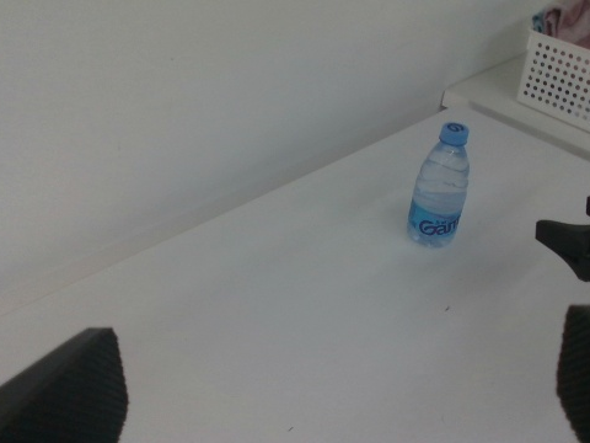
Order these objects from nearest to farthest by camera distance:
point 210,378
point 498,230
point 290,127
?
point 210,378
point 498,230
point 290,127

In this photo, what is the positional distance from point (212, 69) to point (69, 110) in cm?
17.7

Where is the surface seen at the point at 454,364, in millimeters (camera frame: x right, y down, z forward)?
(164, 147, 564)

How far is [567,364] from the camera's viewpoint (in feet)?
0.37

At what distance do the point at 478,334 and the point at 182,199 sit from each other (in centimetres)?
41.6

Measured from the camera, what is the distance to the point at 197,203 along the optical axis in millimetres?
781

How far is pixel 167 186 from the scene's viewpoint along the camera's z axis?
2.397 feet

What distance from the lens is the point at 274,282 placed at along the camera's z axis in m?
0.65

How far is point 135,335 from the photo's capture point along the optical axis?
593 mm

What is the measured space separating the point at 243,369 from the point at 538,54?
74.1cm

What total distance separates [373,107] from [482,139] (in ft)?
0.63

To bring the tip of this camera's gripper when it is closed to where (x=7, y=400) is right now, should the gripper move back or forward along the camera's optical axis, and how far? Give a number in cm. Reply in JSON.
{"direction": "back", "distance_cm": 3.0}

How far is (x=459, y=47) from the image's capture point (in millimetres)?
1045

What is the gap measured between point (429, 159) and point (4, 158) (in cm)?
45.6

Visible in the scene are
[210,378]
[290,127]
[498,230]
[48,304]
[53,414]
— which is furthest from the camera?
[290,127]

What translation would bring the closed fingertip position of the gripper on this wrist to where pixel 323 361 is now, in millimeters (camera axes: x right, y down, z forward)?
(20, 114, 450)

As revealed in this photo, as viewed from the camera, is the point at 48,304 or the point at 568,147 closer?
the point at 48,304

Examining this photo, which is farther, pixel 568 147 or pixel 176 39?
pixel 568 147

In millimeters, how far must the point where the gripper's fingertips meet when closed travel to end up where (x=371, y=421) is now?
433

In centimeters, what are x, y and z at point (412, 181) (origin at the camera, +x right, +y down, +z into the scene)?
(17.1, -5.8, 80.3)

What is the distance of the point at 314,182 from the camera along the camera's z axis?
31.24 inches

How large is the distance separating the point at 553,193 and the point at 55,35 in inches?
25.95

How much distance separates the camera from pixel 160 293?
2.087ft

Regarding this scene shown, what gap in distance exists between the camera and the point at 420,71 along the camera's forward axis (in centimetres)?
99.7

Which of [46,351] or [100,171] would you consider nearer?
[46,351]

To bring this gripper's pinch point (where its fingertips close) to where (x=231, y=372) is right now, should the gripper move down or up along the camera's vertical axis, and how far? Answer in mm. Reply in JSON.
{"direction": "down", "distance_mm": 122}

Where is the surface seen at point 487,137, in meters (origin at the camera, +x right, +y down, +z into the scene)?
(0.316, -0.139, 0.902)
